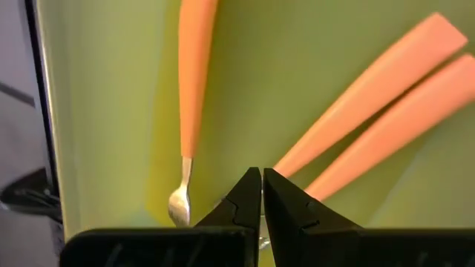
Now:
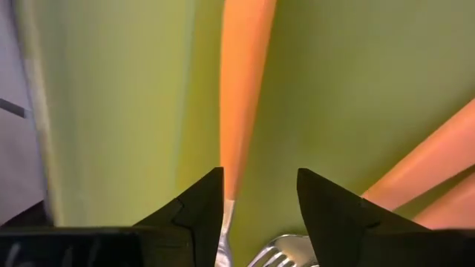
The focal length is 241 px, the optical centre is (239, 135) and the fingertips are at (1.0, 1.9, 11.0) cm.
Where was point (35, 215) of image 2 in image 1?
[36, 179]
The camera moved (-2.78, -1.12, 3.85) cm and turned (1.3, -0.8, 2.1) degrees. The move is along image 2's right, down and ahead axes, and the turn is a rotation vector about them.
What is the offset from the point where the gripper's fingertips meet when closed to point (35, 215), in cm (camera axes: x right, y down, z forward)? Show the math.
Same point in image 1: (36, 179)
Lens distortion: small
Without the rotation = (36, 179) rotated by (-1.3, 0.8, -2.1) degrees = (43, 191)
Shift in y = 191 - 215 = -24 px
Pixels from centre = 191 - 135 = 56 px
Depth = (focal length * move down - pixels from centre * move ahead) / shift = (241 * (-1.12) - 56 * 3.85) / (-24) = (-269.92 - 215.6) / (-24) = -485.52 / (-24) = 20.2 cm
Right of the camera ≈ -17.4 cm
Down from the camera ≈ 6.8 cm
From the fingertips = (right, down, depth) - fingertips = (-17.4, 6.8, 20.2) - (1.0, 1.9, 11.0) = (-18.4, 4.9, 9.2) cm
Between the fingers? no
